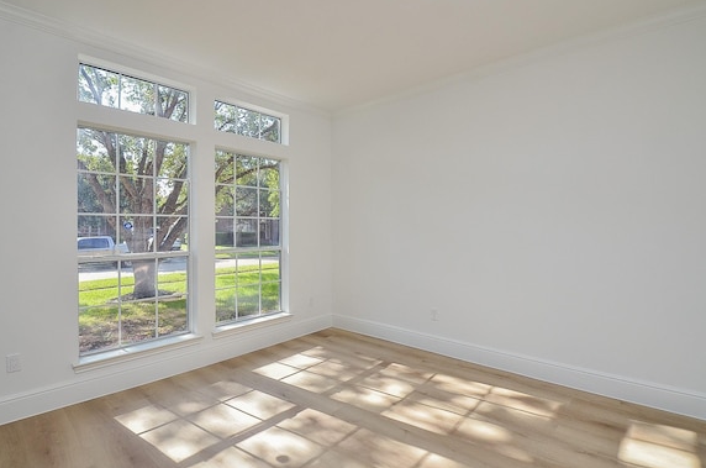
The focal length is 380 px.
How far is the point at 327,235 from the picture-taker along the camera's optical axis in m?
4.95

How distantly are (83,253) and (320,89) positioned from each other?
2.68m

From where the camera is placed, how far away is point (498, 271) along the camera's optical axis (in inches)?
138

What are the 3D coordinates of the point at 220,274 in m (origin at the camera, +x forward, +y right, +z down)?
(3.89, -1.35, 0.42)

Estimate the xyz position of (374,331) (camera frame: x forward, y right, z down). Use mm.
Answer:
(4502, 265, 1168)

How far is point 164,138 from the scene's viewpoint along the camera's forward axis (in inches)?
135

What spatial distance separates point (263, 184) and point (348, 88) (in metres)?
1.41

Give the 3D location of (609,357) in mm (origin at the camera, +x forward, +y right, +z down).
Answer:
(2901, 2008, 966)

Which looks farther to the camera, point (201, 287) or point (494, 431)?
point (201, 287)

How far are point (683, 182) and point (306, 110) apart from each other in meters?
3.69

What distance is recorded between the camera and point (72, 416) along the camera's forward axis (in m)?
2.67

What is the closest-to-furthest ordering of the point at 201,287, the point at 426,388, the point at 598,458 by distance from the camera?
the point at 598,458, the point at 426,388, the point at 201,287

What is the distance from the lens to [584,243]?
3.02m

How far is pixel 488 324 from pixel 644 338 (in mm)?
1200

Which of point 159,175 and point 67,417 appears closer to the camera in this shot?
point 67,417

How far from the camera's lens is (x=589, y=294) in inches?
118

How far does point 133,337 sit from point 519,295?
135 inches

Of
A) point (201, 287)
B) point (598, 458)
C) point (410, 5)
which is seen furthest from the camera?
point (201, 287)

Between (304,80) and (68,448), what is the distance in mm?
3450

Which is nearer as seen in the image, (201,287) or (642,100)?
(642,100)

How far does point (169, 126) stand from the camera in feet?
11.2

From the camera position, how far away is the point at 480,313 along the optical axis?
3615 mm

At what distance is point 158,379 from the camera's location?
3315 millimetres
